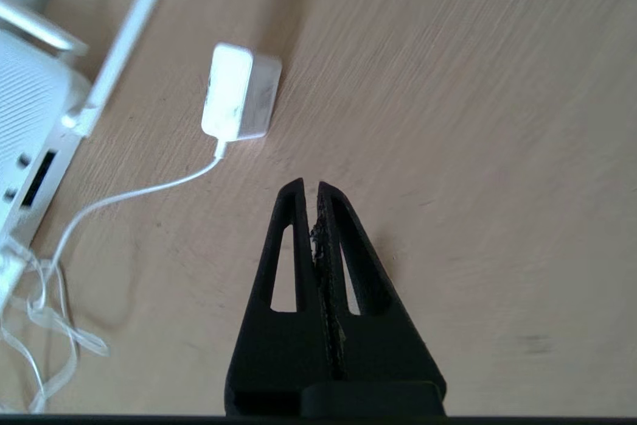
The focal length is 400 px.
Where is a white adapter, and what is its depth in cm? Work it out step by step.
Position in the image: (244, 72)
Edge pixels: (230, 141), (249, 50)
Apparent size = sqrt((249 - 230)^2 + (141 - 50)^2) = 93 px
Actual size ≈ 5.6 cm
Depth = focal length * actual size / apparent size = 400 * 5.6 / 93 = 24.1 cm
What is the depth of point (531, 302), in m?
0.233
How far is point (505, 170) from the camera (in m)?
0.246
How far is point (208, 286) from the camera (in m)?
0.313
